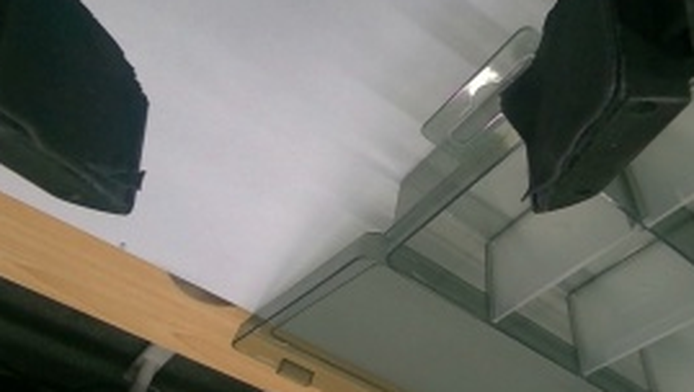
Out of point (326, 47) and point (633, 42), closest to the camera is point (633, 42).
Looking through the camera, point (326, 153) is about 21cm away.
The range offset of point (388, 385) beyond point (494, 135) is 16cm.
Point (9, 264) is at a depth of 32cm.
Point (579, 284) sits 24cm from the camera.
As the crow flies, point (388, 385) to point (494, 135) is 20cm.
